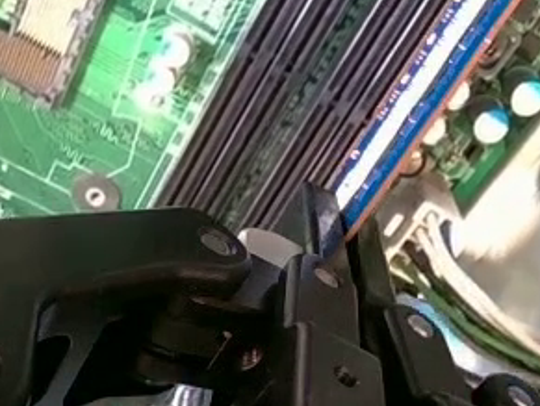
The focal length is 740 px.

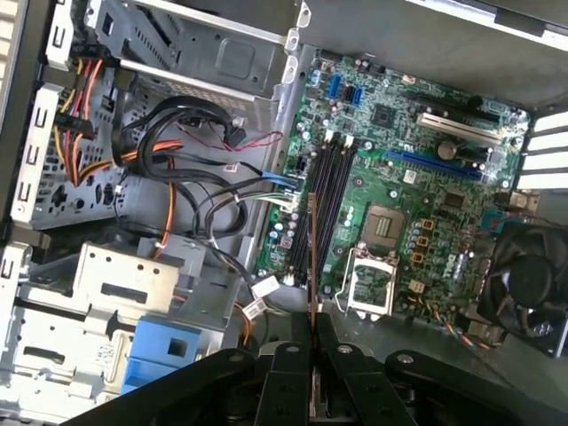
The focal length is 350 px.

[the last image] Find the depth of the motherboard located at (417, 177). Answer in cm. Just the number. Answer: 36.7
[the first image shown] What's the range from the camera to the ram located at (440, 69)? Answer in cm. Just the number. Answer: 14.6
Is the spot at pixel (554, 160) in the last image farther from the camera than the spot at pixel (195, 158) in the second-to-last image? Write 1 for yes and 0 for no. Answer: 1
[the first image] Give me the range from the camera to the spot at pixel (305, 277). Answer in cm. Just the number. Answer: 11.8
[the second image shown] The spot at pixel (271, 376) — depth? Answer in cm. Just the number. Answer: 9.3
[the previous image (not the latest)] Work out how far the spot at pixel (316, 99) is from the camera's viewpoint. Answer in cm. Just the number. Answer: 16.8
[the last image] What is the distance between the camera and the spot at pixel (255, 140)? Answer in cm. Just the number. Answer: 36.5
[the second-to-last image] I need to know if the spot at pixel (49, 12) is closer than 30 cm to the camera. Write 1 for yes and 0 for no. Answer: 1
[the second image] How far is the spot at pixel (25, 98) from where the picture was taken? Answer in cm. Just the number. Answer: 19.5
